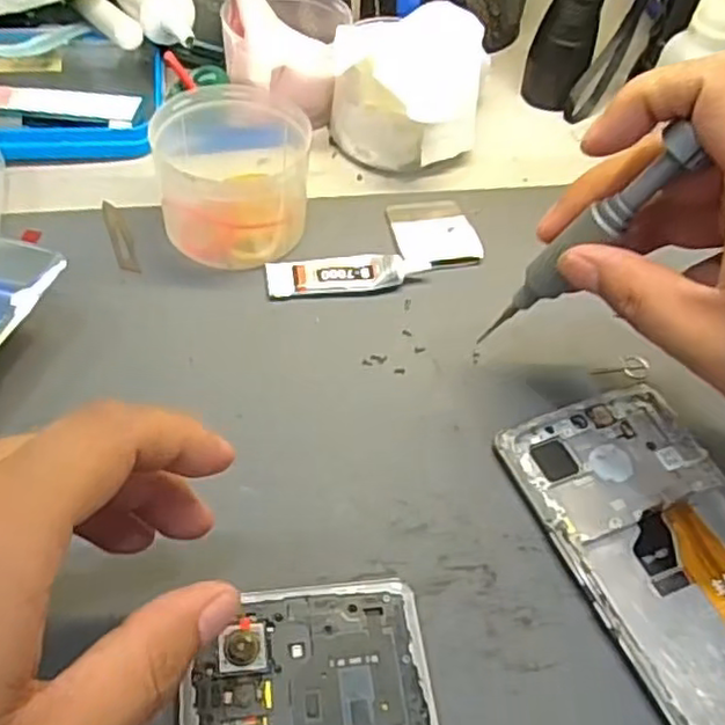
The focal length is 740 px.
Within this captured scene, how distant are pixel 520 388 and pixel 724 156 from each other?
119mm

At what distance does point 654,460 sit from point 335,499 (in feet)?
0.392

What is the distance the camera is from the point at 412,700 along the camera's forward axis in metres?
0.210

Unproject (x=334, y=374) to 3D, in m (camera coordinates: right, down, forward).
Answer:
(-0.011, 0.005, 0.288)

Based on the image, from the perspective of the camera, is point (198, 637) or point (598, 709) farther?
point (598, 709)

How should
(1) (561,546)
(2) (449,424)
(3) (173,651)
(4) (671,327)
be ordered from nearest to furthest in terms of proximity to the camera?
(3) (173,651) < (4) (671,327) < (1) (561,546) < (2) (449,424)

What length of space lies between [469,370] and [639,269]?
8.9 cm

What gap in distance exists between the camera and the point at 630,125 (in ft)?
0.724

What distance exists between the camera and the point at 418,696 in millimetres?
211

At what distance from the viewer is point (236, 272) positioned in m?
0.315

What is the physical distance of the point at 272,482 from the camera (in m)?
0.258

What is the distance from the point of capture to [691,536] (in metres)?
0.258

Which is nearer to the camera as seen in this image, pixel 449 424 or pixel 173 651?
pixel 173 651

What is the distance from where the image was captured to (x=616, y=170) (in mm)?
243

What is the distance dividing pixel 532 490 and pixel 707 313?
0.084 m

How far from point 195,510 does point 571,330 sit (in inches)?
7.20

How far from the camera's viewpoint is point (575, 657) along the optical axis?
23.1cm

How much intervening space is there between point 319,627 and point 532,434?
0.107 metres

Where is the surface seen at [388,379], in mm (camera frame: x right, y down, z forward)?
(10, 7, 290)

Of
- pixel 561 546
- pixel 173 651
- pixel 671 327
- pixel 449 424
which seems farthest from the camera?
pixel 449 424

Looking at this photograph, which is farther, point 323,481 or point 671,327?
point 323,481

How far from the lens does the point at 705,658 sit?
0.762 ft

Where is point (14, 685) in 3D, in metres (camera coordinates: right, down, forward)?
(-0.062, 0.057, 0.128)
